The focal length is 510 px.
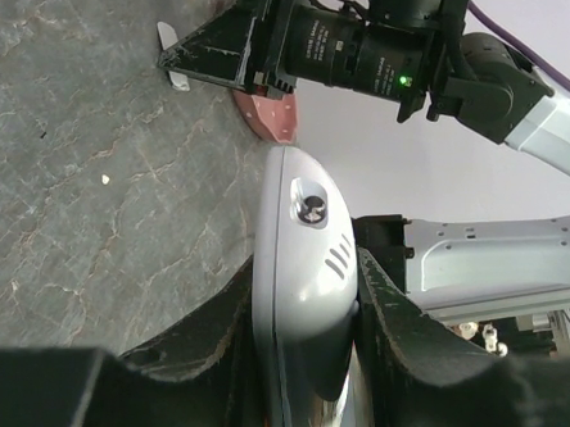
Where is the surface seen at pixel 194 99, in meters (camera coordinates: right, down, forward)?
(-0.084, -0.107, 0.474)

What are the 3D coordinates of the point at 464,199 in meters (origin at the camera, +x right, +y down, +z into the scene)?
(0.296, -0.023, 0.812)

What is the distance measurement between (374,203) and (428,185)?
9.5 centimetres

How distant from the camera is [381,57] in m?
0.370

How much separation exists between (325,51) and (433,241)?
0.223m

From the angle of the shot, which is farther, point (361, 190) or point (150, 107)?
point (361, 190)

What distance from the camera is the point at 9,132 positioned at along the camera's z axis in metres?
0.269

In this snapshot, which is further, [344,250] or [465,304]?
[465,304]

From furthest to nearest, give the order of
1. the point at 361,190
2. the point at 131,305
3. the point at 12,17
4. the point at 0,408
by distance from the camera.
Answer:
the point at 361,190 → the point at 131,305 → the point at 12,17 → the point at 0,408

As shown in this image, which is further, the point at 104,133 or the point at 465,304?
the point at 465,304

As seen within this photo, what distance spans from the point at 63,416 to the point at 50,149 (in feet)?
0.943

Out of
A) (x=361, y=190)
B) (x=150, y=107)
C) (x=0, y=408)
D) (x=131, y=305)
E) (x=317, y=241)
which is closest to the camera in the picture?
(x=0, y=408)

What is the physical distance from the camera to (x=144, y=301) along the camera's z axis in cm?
34.8

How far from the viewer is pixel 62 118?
30.7cm

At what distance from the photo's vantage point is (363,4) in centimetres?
71.6

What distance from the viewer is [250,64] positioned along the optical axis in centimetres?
39.1

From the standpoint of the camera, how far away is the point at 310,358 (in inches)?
3.60

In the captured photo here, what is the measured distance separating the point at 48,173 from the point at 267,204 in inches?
9.16

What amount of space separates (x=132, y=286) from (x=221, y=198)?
16.6 cm

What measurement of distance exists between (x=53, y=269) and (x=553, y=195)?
748 mm

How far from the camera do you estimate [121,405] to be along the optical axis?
0.149 ft

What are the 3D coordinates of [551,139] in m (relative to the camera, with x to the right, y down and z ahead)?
(0.211, -0.059, 0.381)

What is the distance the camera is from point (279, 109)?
675 millimetres
